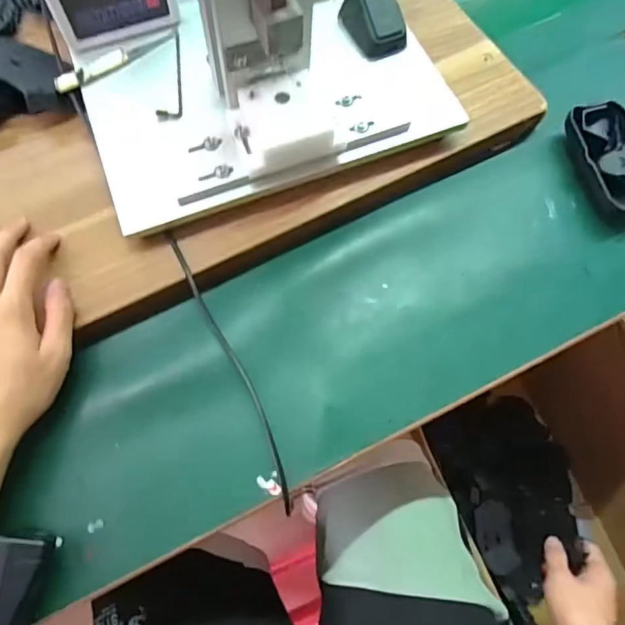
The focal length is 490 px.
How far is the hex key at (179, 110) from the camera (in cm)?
43.8
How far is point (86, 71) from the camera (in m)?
0.432
